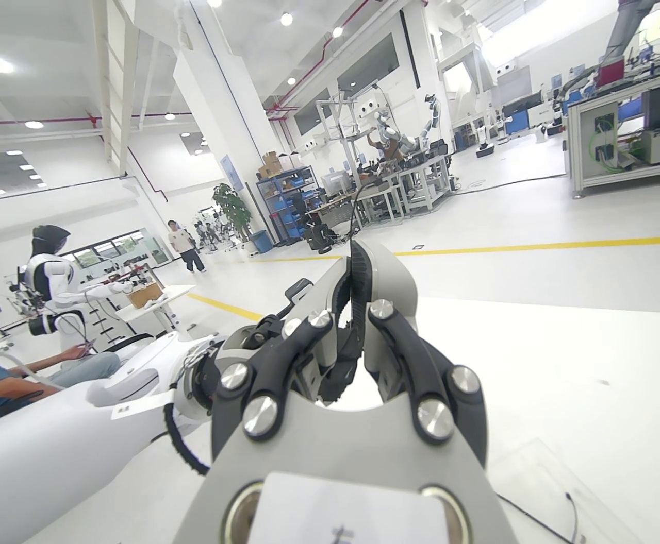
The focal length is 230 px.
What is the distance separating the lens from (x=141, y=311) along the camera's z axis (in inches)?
80.34

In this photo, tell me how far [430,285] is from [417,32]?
241.83 inches

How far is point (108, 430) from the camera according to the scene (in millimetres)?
169

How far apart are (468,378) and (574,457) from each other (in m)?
0.39

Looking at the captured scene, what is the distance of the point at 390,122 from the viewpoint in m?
4.03

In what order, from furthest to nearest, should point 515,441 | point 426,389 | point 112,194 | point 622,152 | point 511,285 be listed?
point 112,194 > point 622,152 > point 511,285 > point 515,441 > point 426,389

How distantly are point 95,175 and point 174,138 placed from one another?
1984 millimetres

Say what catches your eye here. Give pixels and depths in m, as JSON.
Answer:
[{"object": "small black strip", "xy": [568, 495], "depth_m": 0.252}]

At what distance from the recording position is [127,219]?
223.31 inches

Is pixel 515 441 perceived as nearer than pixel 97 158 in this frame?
Yes

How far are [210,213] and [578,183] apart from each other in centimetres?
746.2

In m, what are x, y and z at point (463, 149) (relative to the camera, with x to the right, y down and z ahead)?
(2.978, -2.749, 5.991)

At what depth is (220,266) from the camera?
558.4 cm

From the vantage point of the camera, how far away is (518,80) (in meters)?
5.04

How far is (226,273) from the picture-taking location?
4.82 metres

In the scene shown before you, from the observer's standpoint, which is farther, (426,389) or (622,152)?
(622,152)

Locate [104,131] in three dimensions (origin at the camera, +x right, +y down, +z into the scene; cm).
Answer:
(-595.8, -298.6, 556.7)

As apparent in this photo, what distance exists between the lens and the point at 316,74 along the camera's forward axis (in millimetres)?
6118
